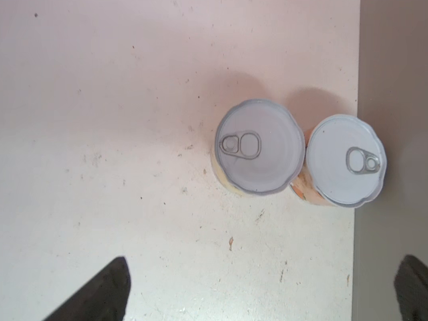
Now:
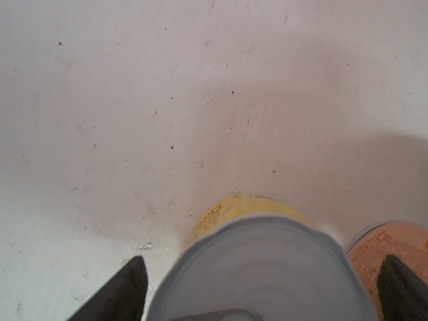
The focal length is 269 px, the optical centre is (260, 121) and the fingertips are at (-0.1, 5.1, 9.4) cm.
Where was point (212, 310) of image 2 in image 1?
[239, 133]
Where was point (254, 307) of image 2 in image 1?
[255, 131]
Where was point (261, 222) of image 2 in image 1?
[253, 102]
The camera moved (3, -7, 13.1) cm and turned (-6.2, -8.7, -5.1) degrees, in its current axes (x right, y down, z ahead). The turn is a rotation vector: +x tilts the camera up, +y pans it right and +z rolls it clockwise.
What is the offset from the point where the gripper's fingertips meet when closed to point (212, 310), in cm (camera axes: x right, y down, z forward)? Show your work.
Same point in image 1: (239, 133)
Lens distortion: small
Corrected for the turn = (239, 133) rotated by (6.2, 8.7, 5.1) degrees = (280, 104)
Disparity in y = 104 - 310 = -206 px
Pixels from centre = 104 - 121 = -17 px
Depth = (focal length * move down - pixels from centre * move ahead) / disparity = (269 * (-7) - (-17) * 13.1) / (-206) = (-1883 - (-222.7)) / (-206) = -1660.3 / (-206) = 8.1 cm
Right of the camera ~ -1.5 cm
Down from the camera ~ 5.3 cm
Offset = (right, down, depth) - fingertips = (-1.5, 5.3, 8.1) - (-0.1, 5.1, 9.4) = (-1.4, 0.2, -1.3) cm
Between the fingers? yes
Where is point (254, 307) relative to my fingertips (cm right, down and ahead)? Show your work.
Same point in image 1: (255, 131)
Lens distortion: small
Corrected for the turn = (255, 131) rotated by (6.2, 8.7, 5.1) degrees = (297, 103)
Disparity in y = 103 - 307 = -204 px
Pixels from centre = 103 - 121 = -18 px
Depth = (focal length * move down - pixels from centre * move ahead) / disparity = (269 * (-7) - (-18) * 13.1) / (-204) = (-1883 - (-235.8)) / (-204) = -1647.2 / (-204) = 8.1 cm
Right of the camera ~ -0.2 cm
Down from the camera ~ 5.2 cm
Offset = (right, down, depth) - fingertips = (-0.2, 5.2, 8.1) - (-0.1, 5.1, 9.4) = (-0.1, 0.1, -1.3) cm
Between the fingers? yes
